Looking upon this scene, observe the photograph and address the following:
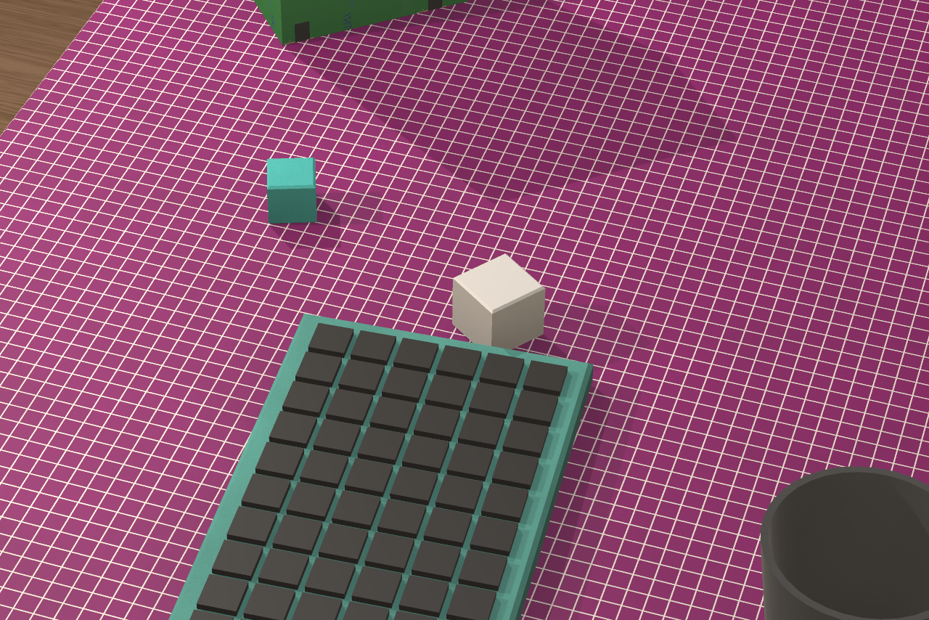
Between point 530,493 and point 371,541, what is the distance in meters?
0.07

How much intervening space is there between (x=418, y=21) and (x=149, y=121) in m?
0.16

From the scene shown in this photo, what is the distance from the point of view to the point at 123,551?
3.347ft

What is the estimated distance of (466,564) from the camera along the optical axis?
99.4 cm

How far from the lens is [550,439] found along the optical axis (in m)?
1.05

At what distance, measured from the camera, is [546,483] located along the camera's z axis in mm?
1032

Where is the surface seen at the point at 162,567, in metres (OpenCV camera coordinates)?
(-0.121, 0.103, 1.014)

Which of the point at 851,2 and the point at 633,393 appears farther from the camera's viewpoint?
the point at 851,2

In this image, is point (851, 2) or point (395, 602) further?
point (851, 2)

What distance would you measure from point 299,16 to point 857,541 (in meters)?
0.46

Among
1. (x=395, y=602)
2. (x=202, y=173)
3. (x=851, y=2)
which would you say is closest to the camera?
(x=395, y=602)

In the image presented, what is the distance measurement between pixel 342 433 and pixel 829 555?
0.22 m

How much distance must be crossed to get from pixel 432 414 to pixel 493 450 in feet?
0.10

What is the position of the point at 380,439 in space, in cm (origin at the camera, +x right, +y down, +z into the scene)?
(-3.5, 5.4, 104.6)

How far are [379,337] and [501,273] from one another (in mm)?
61

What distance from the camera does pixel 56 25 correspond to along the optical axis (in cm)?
262.5

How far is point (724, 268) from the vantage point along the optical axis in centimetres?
115.6

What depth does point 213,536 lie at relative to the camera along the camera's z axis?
1008mm

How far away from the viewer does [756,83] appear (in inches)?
49.69

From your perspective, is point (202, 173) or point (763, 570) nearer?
point (763, 570)

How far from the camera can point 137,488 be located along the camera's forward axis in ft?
3.43

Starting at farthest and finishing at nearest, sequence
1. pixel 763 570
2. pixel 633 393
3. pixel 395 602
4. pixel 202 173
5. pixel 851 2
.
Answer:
pixel 851 2, pixel 202 173, pixel 633 393, pixel 395 602, pixel 763 570

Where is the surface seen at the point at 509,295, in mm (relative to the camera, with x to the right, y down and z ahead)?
(20, -6, 1096)
